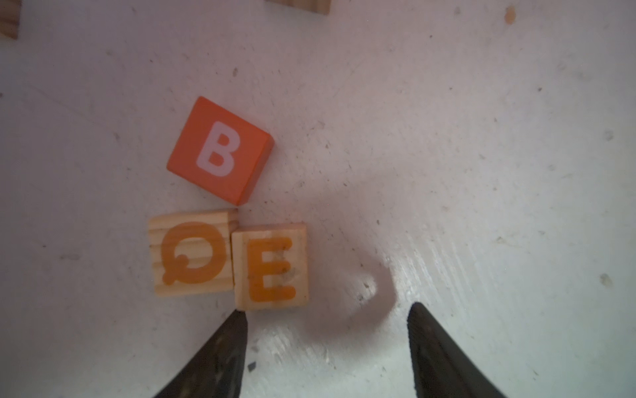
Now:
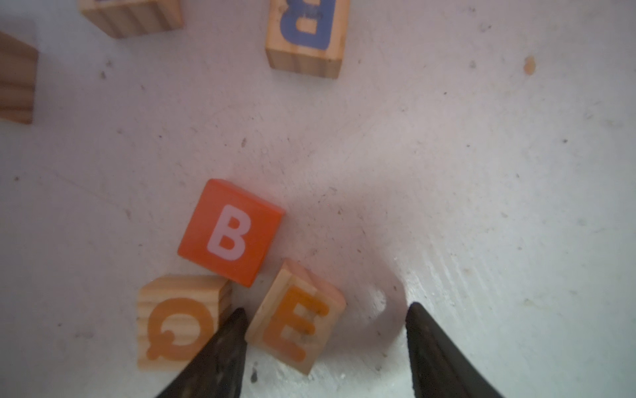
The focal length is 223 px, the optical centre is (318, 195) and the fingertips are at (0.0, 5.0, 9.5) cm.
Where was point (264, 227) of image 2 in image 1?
[253, 146]
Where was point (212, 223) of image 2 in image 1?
[202, 139]
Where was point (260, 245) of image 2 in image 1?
[249, 163]
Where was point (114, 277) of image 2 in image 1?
[102, 201]
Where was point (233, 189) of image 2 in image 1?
[222, 108]
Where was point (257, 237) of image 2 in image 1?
[246, 156]
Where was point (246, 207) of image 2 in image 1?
[235, 125]
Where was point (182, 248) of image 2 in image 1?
[171, 163]
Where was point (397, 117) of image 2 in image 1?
[385, 56]
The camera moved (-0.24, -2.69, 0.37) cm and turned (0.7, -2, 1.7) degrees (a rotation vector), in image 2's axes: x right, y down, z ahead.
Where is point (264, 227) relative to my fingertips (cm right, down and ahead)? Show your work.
Match in image 1: (253, 146)
Lens distortion: small, but non-square pixels can throw off triangulation
Depth by eye: about 8.3 cm
Right of the camera = (x - centre x) * depth / focal length = (264 - 318) * 8.3 / 223 = -2.0 cm
Down from the camera = (y - centre y) * depth / focal length = (227 - 195) * 8.3 / 223 = 1.2 cm
From the fingertips = (right, down, depth) - fingertips = (-2.0, 1.2, 8.3) - (0.0, 5.0, 9.5) = (-2.0, -3.8, -1.2) cm
Between the fingers? no
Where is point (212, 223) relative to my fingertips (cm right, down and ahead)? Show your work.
Match in image 1: (202, 139)
Lens distortion: small
With the camera's turn undone = (202, 139) rotated by (-0.7, 2, -1.7) degrees = (211, 146)
Shift in y = 146 - 223 = -77 px
Pixels from centre = 146 - 195 = -49 px
Depth = (focal length * move down - pixels from centre * move ahead) / shift = (223 * (-2.69) - (-49) * 0.37) / (-77) = (-599.87 - (-18.13)) / (-77) = -581.74 / (-77) = 7.6 cm
Right of the camera = (x - centre x) * depth / focal length = (212 - 318) * 7.6 / 223 = -3.6 cm
Down from the camera = (y - centre y) * depth / focal length = (223 - 195) * 7.6 / 223 = 1.0 cm
From the fingertips = (right, down, depth) - fingertips = (-3.6, 1.0, 7.6) - (0.0, 5.0, 9.5) = (-3.6, -4.0, -1.9) cm
Between the fingers? no
